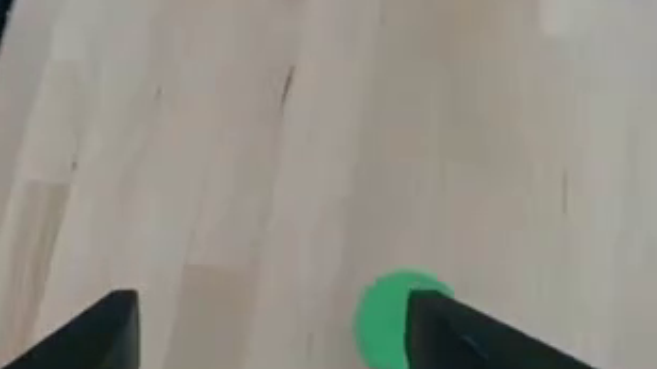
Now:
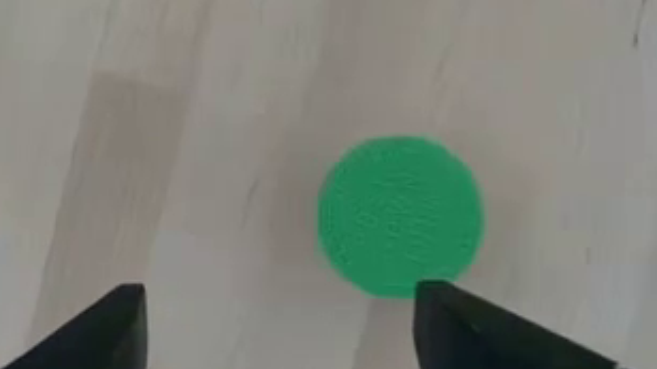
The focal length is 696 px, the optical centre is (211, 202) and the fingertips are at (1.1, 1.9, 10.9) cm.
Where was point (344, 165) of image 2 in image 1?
[369, 292]
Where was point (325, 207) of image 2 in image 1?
[360, 330]
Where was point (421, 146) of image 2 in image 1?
[416, 275]
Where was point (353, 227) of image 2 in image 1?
[381, 339]
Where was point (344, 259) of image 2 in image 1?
[379, 365]
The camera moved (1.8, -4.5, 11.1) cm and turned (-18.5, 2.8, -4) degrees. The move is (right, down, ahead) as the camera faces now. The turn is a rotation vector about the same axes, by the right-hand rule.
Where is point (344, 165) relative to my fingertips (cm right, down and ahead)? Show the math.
Match in image 1: (369, 292)
Lens distortion: small
Corrected for the turn = (369, 292) rotated by (18.5, -2.8, 4) degrees = (336, 75)
Parallax in y = 75 - 165 = -90 px
Pixels from centre = 75 - 202 = -127 px
Depth = (focal length * move down - pixels from centre * move ahead) / parallax = (696 * (-4.5) - (-127) * 11.1) / (-90) = (-3132 - (-1409.7)) / (-90) = -1722.3 / (-90) = 19.1 cm
Right of the camera = (x - centre x) * depth / focal length = (344 - 211) * 19.1 / 696 = 3.6 cm
Down from the camera = (y - centre y) * depth / focal length = (165 - 202) * 19.1 / 696 = -1.0 cm
From the fingertips = (right, down, depth) - fingertips = (3.6, -1.0, 19.1) - (1.1, 1.9, 10.9) = (2.5, -2.9, 8.2) cm
Between the fingers? no
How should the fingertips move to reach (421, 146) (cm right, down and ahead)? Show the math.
Match in image 1: (416, 275)
Lens distortion: small
Corrected for the turn = (416, 275) rotated by (18.5, -2.8, 4) degrees = (384, 61)
Parallax in y = 61 - 146 = -85 px
Pixels from centre = 61 - 202 = -141 px
Depth = (focal length * move down - pixels from centre * move ahead) / parallax = (696 * (-4.5) - (-141) * 11.1) / (-85) = (-3132 - (-1565.1)) / (-85) = -1566.9 / (-85) = 18.4 cm
Right of the camera = (x - centre x) * depth / focal length = (421 - 211) * 18.4 / 696 = 5.6 cm
Down from the camera = (y - centre y) * depth / focal length = (146 - 202) * 18.4 / 696 = -1.5 cm
From the fingertips = (right, down, depth) - fingertips = (5.6, -1.5, 18.4) - (1.1, 1.9, 10.9) = (4.5, -3.4, 7.5) cm
Between the fingers? no
